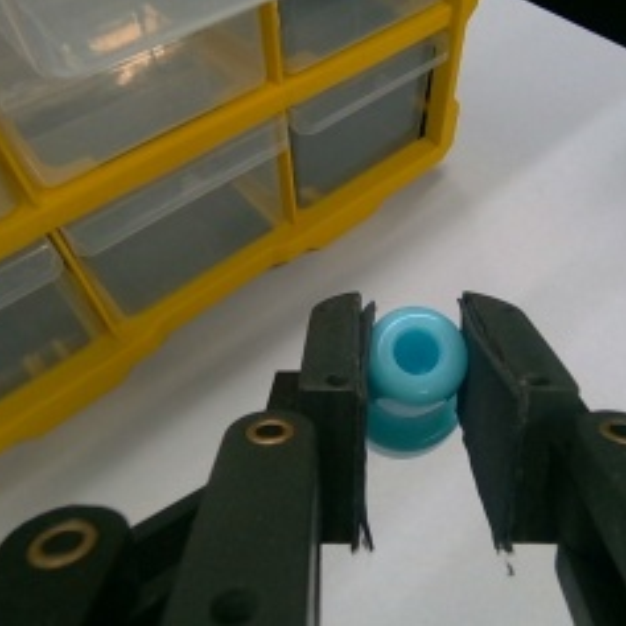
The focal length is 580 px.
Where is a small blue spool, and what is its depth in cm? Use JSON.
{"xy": [418, 355], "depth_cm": 9.8}
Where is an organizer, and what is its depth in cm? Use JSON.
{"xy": [77, 154], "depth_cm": 22.3}
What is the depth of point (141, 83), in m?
0.224
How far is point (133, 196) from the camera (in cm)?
24.8
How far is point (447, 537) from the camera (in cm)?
27.0
